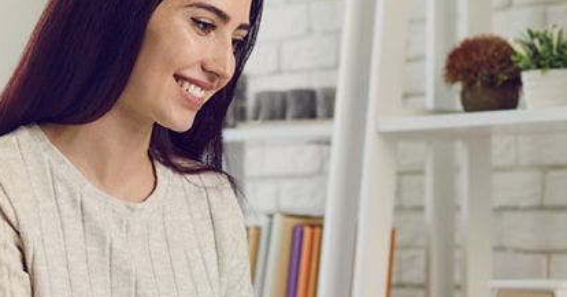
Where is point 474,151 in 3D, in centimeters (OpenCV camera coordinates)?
(36, 0, 303)

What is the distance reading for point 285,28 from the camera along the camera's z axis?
367 cm

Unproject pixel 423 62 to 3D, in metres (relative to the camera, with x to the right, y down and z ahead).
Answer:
(0.29, -0.18, 3.33)

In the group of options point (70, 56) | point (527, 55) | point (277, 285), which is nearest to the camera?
point (70, 56)

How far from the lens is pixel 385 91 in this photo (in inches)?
113

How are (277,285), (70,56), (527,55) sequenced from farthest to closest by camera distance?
(277,285), (527,55), (70,56)

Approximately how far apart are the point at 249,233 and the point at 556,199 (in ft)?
2.19

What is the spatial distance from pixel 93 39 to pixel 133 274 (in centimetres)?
29

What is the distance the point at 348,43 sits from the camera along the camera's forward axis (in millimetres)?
3008

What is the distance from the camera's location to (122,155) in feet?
6.62

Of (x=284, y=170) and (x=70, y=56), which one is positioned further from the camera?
(x=284, y=170)

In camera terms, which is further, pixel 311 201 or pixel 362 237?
pixel 311 201

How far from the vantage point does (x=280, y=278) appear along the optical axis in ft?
10.5

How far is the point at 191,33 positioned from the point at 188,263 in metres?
0.29

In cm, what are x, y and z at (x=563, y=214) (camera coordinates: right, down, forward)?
(52, 12, 298)

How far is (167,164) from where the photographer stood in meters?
2.12

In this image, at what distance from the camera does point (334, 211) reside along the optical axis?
302 cm

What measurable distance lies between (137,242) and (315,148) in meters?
1.65

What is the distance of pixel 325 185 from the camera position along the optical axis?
11.7ft

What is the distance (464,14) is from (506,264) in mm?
492

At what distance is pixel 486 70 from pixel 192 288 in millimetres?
911

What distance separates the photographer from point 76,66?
1957 millimetres

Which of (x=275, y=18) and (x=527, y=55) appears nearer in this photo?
(x=527, y=55)
